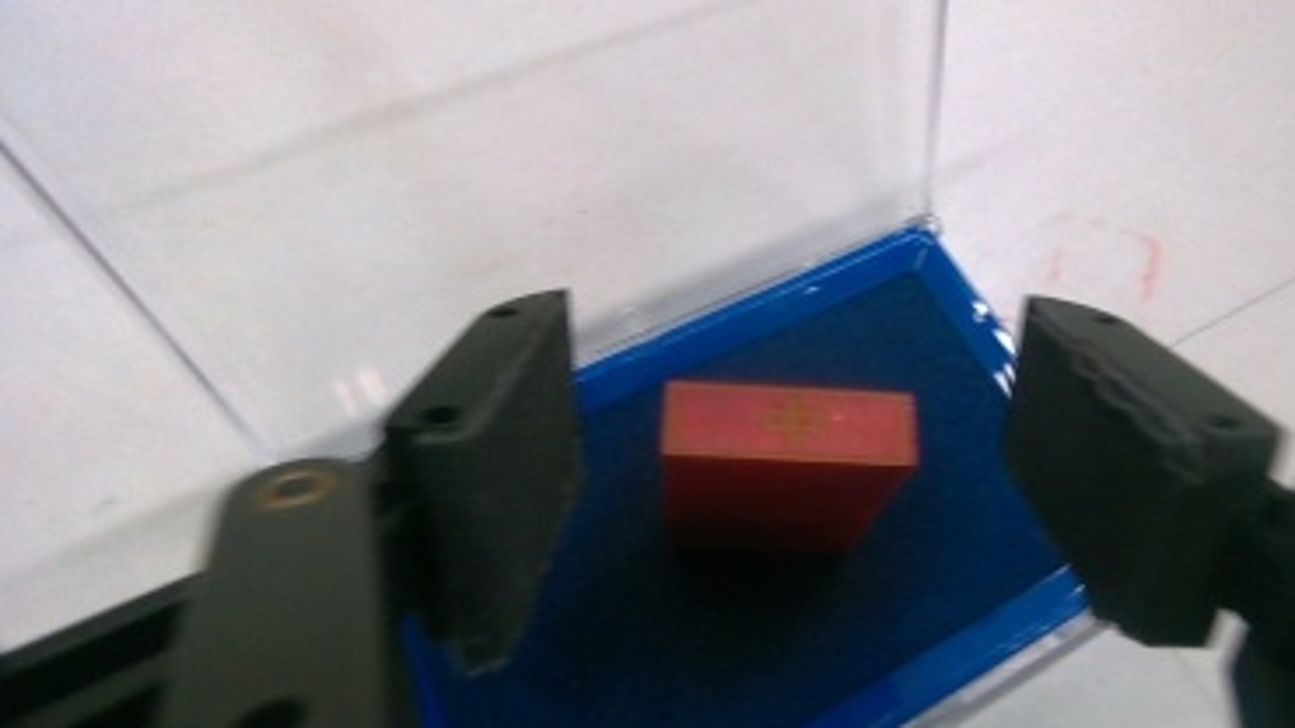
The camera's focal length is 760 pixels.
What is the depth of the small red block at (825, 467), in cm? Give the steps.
True size ≈ 3.3 cm
Opposite edges: (663, 467), (915, 467)
Size in the image = 915 - 663 = 252 px
Distance from the camera = focal length · true size / size in the image = 760 · 3.3 / 252 = 10.0 cm
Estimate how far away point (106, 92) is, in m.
0.185
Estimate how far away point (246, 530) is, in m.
0.067
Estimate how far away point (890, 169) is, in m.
0.192
